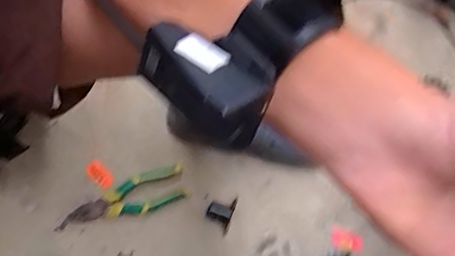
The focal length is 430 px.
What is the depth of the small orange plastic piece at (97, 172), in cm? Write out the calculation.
Edges: (88, 163), (110, 185)
Real size parallel to the image plane ≈ 5.1 cm
Apparent size = √((110 - 88)² + (185 - 163)²) = 31 px
Depth = focal length × real size / apparent size = 430 × 5.1 / 31 = 70.7 cm
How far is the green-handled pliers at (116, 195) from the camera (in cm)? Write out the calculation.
Edges: (54, 230), (183, 188)
Real size parallel to the image plane ≈ 22.1 cm
Apparent size = √((183 - 54)² + (230 - 188)²) = 136 px
Depth = focal length × real size / apparent size = 430 × 22.1 / 136 = 69.9 cm
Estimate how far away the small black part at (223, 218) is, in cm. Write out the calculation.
Edges: (236, 197), (224, 235)
Real size parallel to the image plane ≈ 6.5 cm
Apparent size = √((236 - 224)² + (235 - 197)²) = 40 px
Depth = focal length × real size / apparent size = 430 × 6.5 / 40 = 69.9 cm
